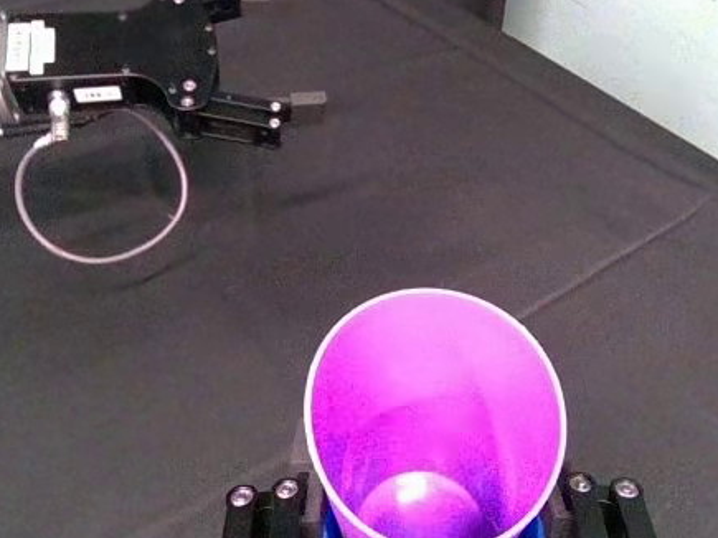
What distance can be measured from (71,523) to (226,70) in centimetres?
38.3

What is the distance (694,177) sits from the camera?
0.444m

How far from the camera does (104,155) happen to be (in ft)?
1.525

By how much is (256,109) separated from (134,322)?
0.446 ft

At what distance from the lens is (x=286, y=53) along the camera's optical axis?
56.9 centimetres

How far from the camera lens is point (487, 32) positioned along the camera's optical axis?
23.56 inches

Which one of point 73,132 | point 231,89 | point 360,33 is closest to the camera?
point 73,132

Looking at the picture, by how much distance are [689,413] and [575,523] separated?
7.96 inches

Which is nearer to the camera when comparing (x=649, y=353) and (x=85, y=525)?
(x=85, y=525)

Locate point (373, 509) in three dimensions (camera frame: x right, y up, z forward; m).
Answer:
(0.005, -0.073, 0.203)

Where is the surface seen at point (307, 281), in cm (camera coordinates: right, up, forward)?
(-2.9, -0.7, 38.1)

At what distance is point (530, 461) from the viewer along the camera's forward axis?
16.9cm

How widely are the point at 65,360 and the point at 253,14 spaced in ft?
1.345

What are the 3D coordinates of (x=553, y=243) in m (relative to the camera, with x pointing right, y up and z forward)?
(0.121, 0.016, 0.400)

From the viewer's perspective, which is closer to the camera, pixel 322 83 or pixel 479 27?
pixel 322 83

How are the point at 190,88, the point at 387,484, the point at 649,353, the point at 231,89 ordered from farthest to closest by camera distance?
the point at 231,89, the point at 649,353, the point at 190,88, the point at 387,484

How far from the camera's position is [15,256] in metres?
0.395

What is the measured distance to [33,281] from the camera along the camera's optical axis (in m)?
0.381

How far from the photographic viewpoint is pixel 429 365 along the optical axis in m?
0.180

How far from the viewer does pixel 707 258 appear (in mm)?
390

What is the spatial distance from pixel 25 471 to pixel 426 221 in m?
0.254

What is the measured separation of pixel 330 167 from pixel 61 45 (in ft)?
0.634
